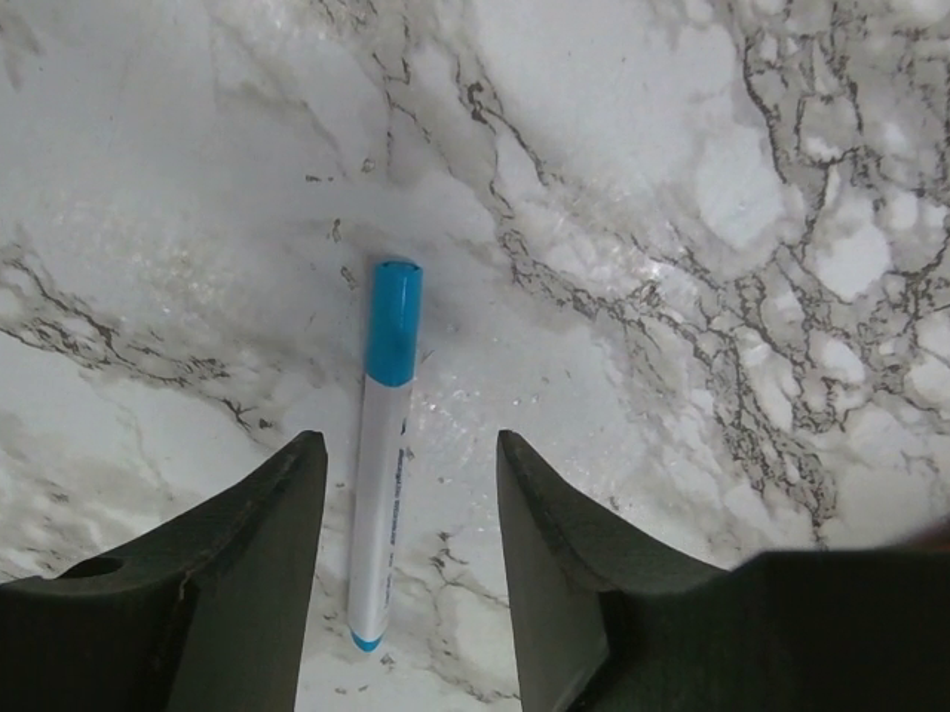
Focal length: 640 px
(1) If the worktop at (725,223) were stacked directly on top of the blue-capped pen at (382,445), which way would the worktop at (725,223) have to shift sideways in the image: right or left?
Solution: left
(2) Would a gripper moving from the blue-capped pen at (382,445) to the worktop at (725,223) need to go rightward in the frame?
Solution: yes
